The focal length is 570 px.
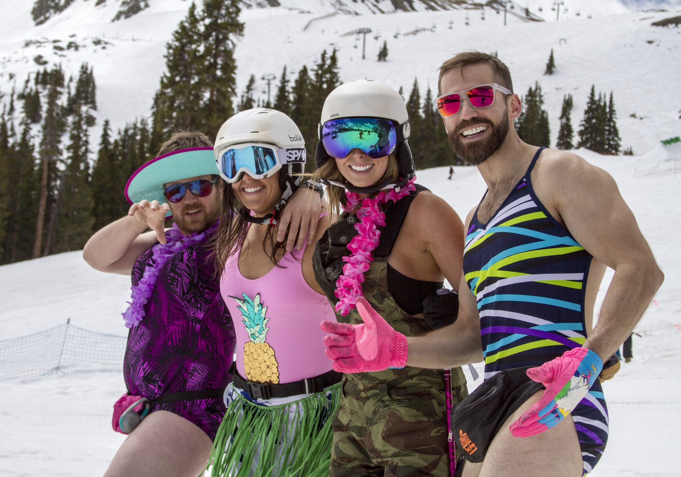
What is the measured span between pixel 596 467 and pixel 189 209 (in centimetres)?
438

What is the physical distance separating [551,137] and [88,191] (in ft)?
187

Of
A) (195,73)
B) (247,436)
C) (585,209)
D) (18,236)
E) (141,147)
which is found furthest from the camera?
(141,147)

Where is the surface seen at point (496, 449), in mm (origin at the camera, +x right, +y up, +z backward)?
(502, -678, -1819)

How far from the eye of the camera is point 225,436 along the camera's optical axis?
2.81 meters

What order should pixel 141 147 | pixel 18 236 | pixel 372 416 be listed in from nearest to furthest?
pixel 372 416
pixel 18 236
pixel 141 147

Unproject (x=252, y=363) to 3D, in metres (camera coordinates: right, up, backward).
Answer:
(-0.43, -0.61, -2.75)

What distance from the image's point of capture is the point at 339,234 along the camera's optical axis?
2.42 m

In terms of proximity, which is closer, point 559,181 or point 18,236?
point 559,181

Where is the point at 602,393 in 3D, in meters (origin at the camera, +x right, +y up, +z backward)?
(0.88, -0.52, -1.90)

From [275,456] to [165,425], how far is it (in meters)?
0.60

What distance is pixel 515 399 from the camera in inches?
72.2

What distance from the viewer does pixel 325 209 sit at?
286cm

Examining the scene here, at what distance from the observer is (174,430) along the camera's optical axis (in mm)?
2840

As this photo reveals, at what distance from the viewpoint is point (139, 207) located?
3.28 metres

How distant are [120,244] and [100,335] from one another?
37.5ft

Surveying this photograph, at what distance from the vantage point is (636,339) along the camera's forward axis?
1127 cm

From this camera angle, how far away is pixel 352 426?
230cm

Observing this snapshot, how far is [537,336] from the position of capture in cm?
188

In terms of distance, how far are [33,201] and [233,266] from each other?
5130 centimetres

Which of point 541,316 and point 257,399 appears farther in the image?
point 257,399

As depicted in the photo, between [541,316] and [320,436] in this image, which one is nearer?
[541,316]

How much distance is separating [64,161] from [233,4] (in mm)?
26991
